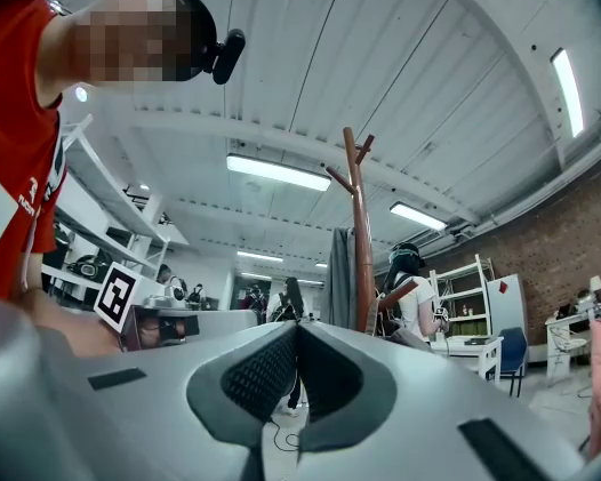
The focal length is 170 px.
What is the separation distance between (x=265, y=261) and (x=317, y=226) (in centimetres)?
194.1

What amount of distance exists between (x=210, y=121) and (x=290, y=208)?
6.185 feet

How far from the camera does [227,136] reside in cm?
158.2

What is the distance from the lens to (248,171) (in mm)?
1789

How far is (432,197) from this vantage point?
2.155 meters

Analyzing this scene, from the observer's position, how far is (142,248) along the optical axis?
2.118m

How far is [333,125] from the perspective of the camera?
5.109 feet

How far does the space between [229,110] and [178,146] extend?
0.975 m

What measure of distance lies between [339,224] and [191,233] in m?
3.760

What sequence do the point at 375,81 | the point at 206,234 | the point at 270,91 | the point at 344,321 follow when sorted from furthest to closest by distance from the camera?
the point at 206,234 → the point at 270,91 → the point at 375,81 → the point at 344,321

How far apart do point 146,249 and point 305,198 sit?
269.1 cm

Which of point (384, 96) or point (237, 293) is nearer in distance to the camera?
point (384, 96)

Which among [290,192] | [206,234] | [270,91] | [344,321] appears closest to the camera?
[344,321]

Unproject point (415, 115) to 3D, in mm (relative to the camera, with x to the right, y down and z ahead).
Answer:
(1152, -1224, 1282)

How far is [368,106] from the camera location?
1315 millimetres

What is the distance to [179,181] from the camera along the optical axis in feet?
8.202

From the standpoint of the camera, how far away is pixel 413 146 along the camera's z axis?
1.617 m

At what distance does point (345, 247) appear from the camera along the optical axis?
409 mm

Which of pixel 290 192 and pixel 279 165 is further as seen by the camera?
pixel 290 192

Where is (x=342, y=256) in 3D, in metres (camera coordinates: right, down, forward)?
(0.099, 0.038, 0.403)

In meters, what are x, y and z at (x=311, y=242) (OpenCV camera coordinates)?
(0.261, 0.057, 4.133)

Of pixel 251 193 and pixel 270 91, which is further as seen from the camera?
pixel 251 193

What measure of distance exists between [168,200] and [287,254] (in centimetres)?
317.6
